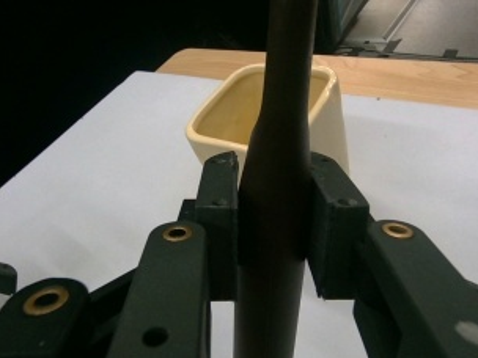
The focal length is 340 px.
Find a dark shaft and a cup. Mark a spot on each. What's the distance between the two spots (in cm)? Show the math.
Dark shaft: at (274, 187), depth ≈ 8.5 cm
Cup: at (222, 124), depth ≈ 24.7 cm
Offset in the image plane ≈ 5.1 cm
Depth offset = 24.7 − 8.5 = 16.2 cm
Total distance = √(offset in the image plane² + depth offset²) = √(5.1² + 16.2²) = 17.0 cm
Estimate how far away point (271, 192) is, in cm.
8.5
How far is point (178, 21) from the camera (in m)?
1.330
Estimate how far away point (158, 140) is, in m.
0.416
